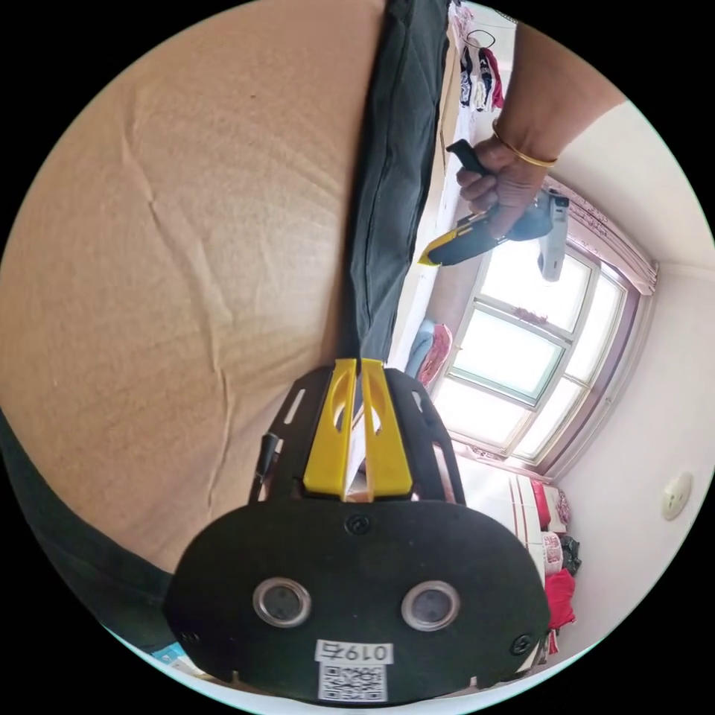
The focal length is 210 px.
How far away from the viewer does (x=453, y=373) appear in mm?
2549

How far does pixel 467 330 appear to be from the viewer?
2.328 metres

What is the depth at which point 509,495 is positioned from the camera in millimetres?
1753

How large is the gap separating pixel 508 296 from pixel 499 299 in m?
0.117

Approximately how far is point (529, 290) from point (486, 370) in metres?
1.136

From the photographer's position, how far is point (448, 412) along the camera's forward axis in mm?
2785

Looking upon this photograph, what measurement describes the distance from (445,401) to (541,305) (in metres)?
1.781

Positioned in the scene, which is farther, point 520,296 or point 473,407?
point 473,407

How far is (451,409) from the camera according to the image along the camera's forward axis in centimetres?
274.7

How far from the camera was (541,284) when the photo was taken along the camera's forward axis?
1.774 meters

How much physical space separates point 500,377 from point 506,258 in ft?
4.842

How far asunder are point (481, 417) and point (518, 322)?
1.378 meters

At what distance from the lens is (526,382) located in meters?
2.231

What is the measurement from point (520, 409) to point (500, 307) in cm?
142.0

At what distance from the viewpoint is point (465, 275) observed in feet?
6.219

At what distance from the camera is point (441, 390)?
8.936ft

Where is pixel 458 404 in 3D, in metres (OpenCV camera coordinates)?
(1.375, 0.608, 2.681)

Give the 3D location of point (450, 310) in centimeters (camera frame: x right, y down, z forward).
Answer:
(96.7, -53.4, 207.2)

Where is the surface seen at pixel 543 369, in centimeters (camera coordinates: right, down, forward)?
(238.1, 11.4, 208.3)
